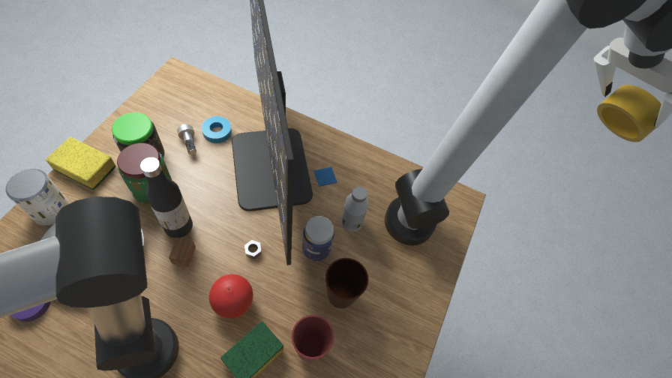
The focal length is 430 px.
Input: The jar at <317, 238> and the tile at <325, 176>: which is further from the camera? Reply in plain English.
Output: Comparing the tile at <325, 176> and the jar at <317, 238>, the more distant object is the tile.
Input: From the camera's point of view, is the surface at <331, 3> or the surface at <129, 133> farther away? Reply in plain English.
Output: Of the surface at <129, 133> and the surface at <331, 3>, the one farther from the camera is the surface at <331, 3>.
Input: Find which of the surface at <470, 254> and the cup at <312, 337> lies farther from the camera. Reply in plain English.
Output: Between the surface at <470, 254> and the cup at <312, 337>, the greater distance from the camera belongs to the surface at <470, 254>.
Input: Determine whether the surface at <253, 175> is positioned farther from the camera than the surface at <35, 178>.
Output: Yes.
Input: Could you estimate how far the surface at <73, 132> is from the camera? Reply in plain English.
Output: The distance between the lens and the surface at <73, 132> is 200.6 centimetres.
Input: How much distance separates the camera from the surface at <291, 346>? Reply in plain English.
Output: From the lens, the surface at <291, 346> is about 82.7 centimetres away.
